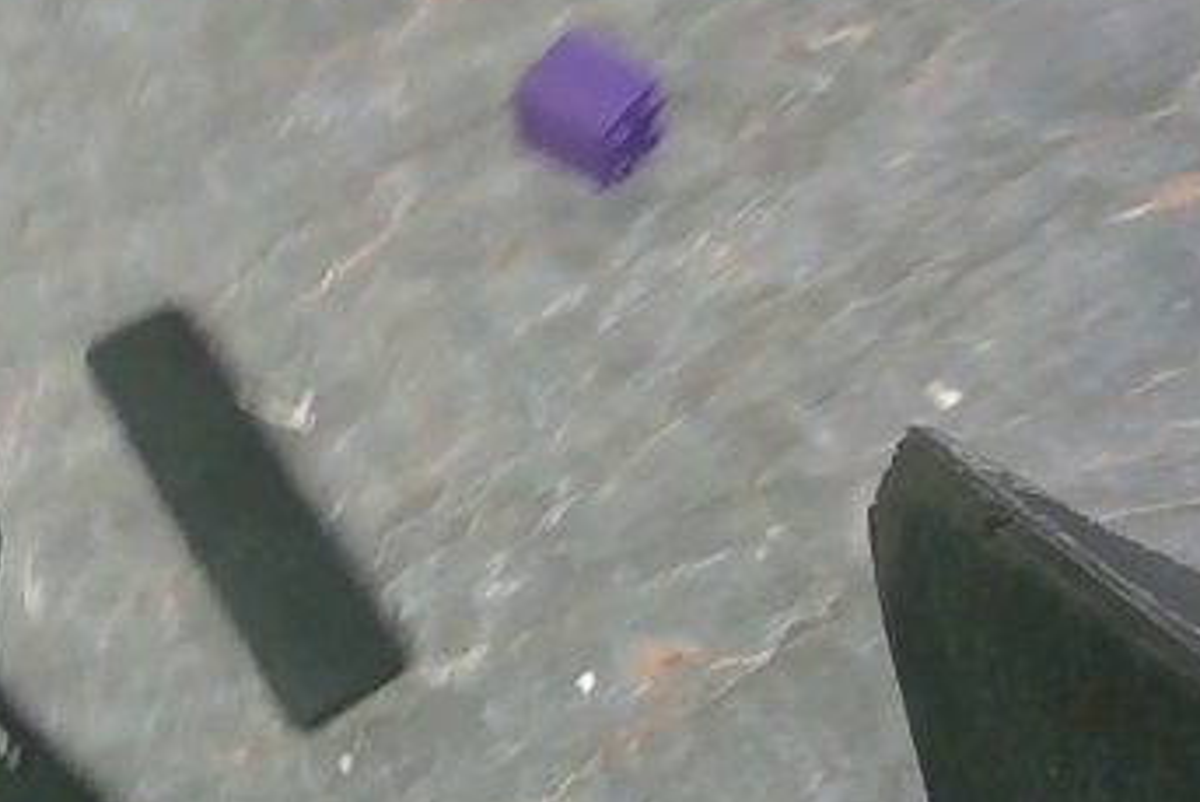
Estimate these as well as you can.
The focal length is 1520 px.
Operator: Not the length, the width: how wide is the near-identical black remote near (330, 653)? No need to be exact.
Robot: about 4 cm
Operator: Estimate depth: the near-identical black remote near (330, 653). No need to be exact.
Robot: about 44 cm
